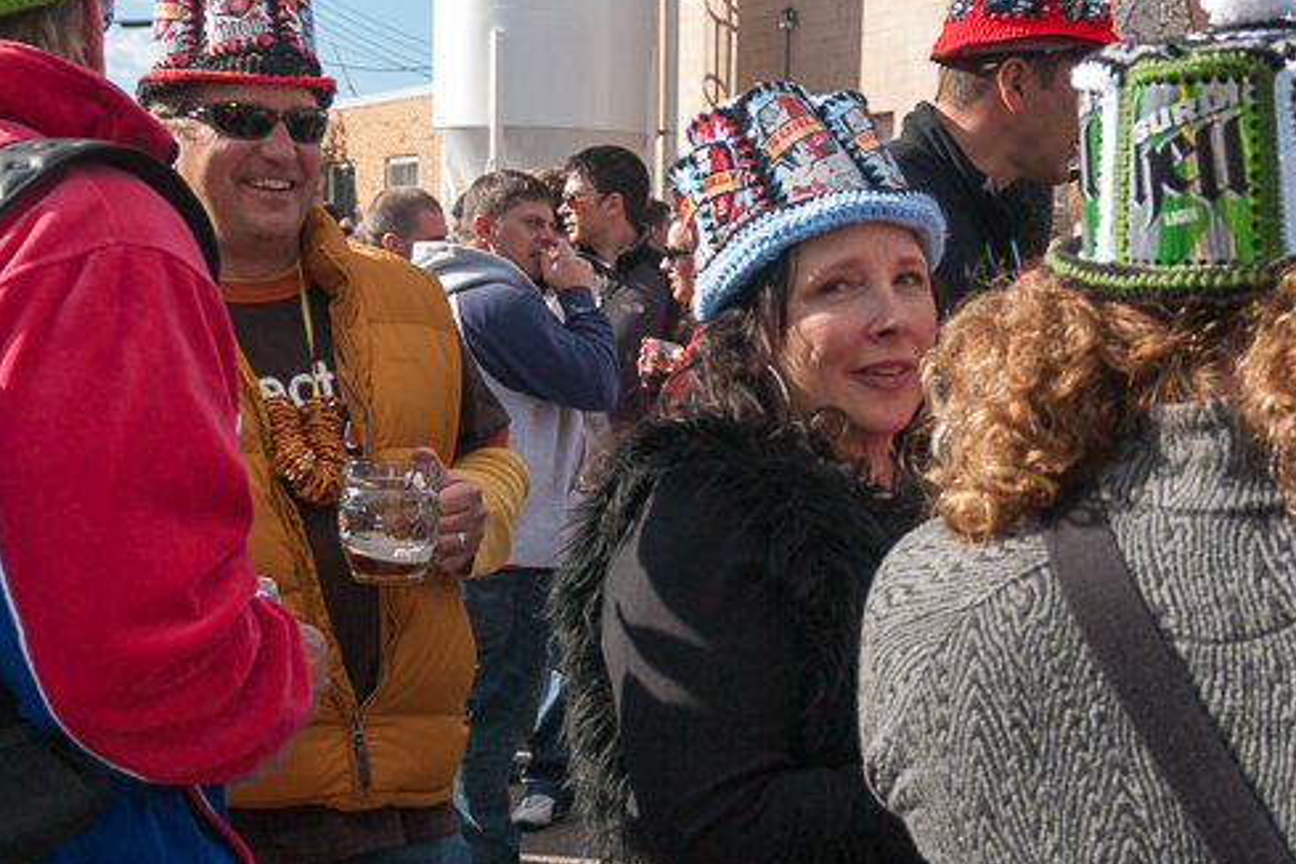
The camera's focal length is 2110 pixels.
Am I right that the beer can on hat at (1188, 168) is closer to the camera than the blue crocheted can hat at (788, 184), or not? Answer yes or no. yes
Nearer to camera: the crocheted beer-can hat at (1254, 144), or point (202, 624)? crocheted beer-can hat at (1254, 144)
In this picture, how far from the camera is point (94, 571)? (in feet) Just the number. 4.5
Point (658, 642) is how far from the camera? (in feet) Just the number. 5.3
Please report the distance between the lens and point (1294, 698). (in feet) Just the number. 3.8
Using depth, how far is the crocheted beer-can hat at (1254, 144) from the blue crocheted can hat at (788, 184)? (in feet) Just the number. 2.3
